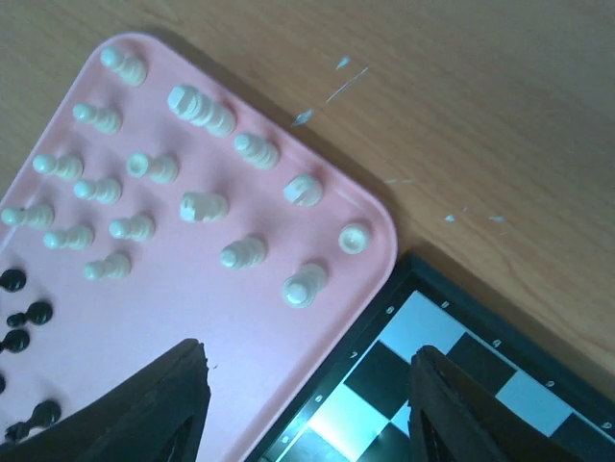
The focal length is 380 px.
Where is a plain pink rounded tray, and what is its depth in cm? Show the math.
Pixel: (110, 327)
Endpoints: (13, 185), (299, 388)
Span in pixels = sqrt((299 - 13)^2 + (388 - 185)^2) = 351 px
Real span ≈ 21.9 cm
Distance from the camera = focal length * real span / span in pixels = 380 * 21.9 / 351 = 23.7 cm
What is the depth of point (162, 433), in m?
0.067
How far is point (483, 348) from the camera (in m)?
0.191
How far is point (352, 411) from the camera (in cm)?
20.4
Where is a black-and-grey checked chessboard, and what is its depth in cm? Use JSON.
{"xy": [353, 414], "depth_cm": 20.4}
